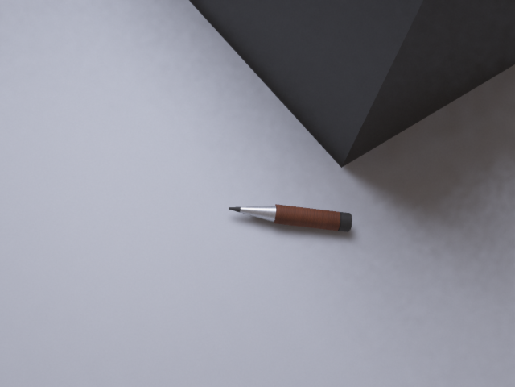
Of the point at [216, 10] and the marker at pixel [300, 216], which one is farther from the camera?
A: the marker at pixel [300, 216]
B: the point at [216, 10]
B
Is the camera closer to the point at [105, 308] than to the point at [219, 28]?
A: No
B: Yes
B
Does the point at [402, 31] sit beyond the 10 centimeters mark from the camera?
A: No
B: Yes
B
What distance separates the point at [262, 71] from the camera?
A: 49.8 centimeters
B: 99.0 centimeters
C: 70.2 centimeters
D: 35.3 centimeters
A
